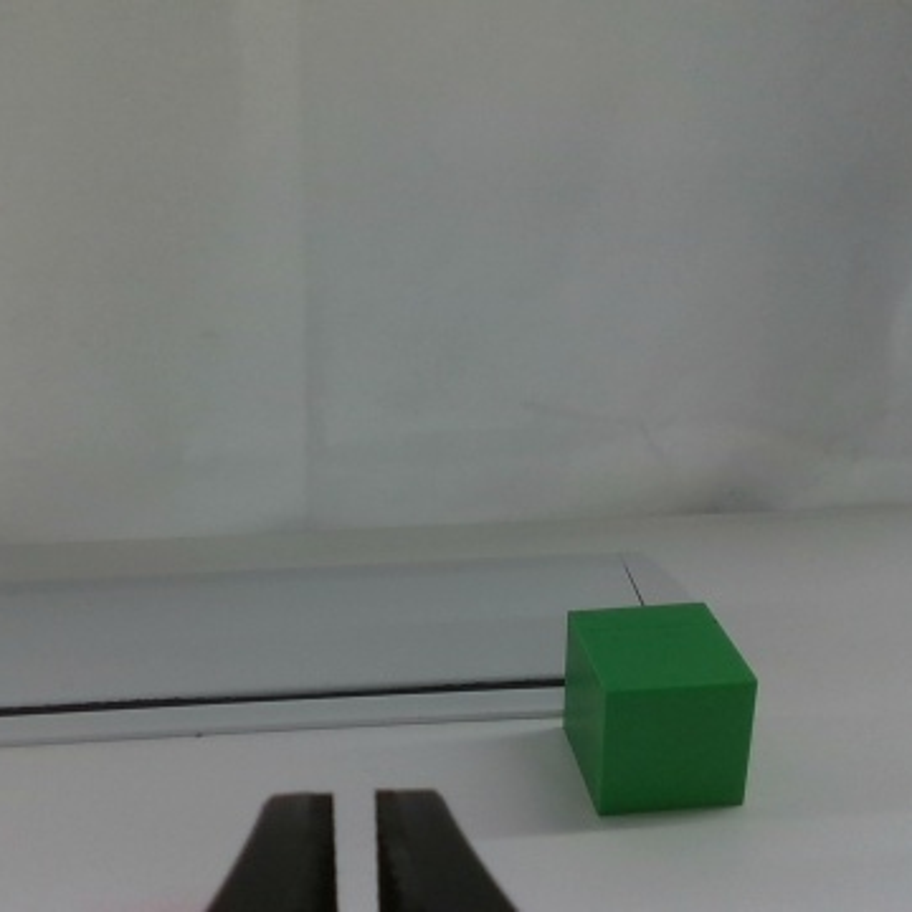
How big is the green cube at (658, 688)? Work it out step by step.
Real span ≈ 6.5 cm
Edge pixels: (652, 607), (667, 809)
Span in the image = √((667 - 652)² + (809 - 607)²) = 203 px
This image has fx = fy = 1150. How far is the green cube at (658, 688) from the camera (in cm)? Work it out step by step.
Distance = focal length × real span / span in the image = 1150 × 6.5 / 203 = 36.8 cm
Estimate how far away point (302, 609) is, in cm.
49.8
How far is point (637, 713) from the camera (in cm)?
35.3
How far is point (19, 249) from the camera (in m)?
0.51
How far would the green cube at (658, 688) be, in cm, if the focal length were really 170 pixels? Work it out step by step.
Distance = focal length × real span / span in the image = 170 × 6.5 / 203 = 5.4 cm
